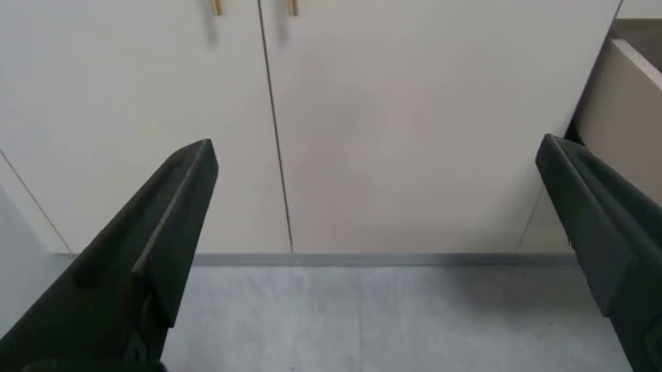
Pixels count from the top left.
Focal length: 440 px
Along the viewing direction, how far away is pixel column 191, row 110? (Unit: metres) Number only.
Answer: 0.571
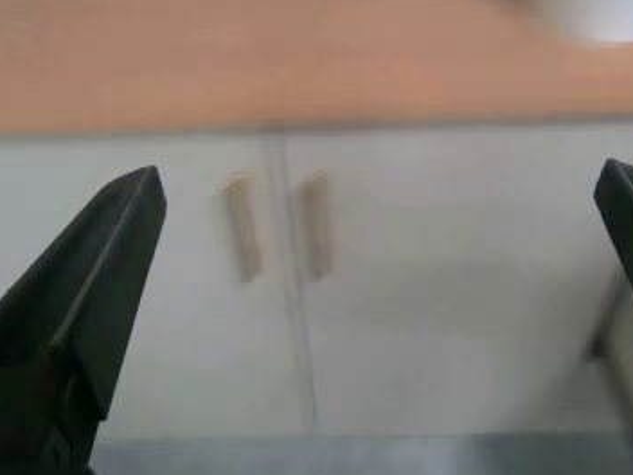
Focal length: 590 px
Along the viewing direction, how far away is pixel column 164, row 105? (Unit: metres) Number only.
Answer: 0.542
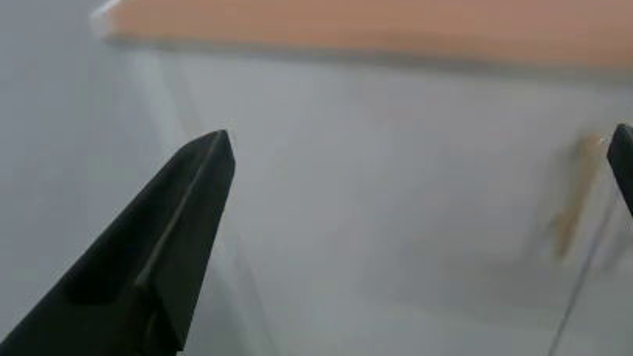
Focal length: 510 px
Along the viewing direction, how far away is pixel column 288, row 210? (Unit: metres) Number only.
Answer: 0.546
